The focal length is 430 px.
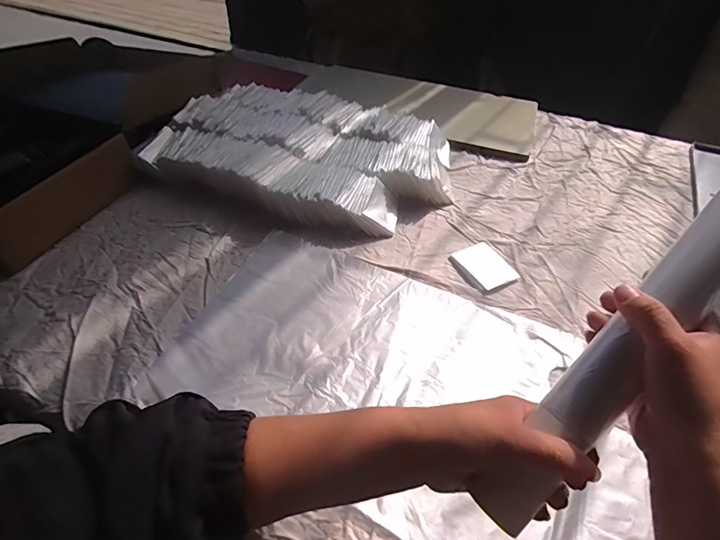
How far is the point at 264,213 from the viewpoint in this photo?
0.669 metres

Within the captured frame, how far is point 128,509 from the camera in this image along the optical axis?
0.755 ft

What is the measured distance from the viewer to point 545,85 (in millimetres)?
1726

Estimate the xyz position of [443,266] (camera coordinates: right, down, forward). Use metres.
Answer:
(0.124, -0.005, 0.641)

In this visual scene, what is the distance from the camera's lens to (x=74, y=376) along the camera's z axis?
20.01 inches

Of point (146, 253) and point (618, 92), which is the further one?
point (618, 92)

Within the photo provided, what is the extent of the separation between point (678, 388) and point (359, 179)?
0.534 metres

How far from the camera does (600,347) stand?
0.287 meters

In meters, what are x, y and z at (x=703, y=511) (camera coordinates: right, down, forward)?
(0.178, 0.125, 0.224)

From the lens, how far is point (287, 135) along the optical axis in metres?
0.747

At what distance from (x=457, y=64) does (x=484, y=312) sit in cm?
148.9

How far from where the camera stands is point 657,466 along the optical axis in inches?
10.01

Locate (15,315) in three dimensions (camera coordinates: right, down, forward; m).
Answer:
(-0.448, 0.059, 0.565)

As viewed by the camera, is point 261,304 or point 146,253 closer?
point 261,304

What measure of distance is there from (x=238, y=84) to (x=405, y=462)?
0.830m

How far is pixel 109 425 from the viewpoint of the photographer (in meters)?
0.266

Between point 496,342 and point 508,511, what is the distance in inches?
11.47

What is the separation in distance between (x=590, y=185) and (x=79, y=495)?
2.732ft

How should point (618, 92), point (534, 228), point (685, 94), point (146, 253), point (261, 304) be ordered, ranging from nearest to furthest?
point (261, 304) < point (146, 253) < point (534, 228) < point (685, 94) < point (618, 92)

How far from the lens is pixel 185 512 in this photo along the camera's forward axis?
249 mm

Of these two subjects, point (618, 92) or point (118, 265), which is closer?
point (118, 265)

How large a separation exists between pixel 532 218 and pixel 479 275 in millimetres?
173

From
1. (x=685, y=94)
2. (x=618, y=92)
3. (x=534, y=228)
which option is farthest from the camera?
(x=618, y=92)
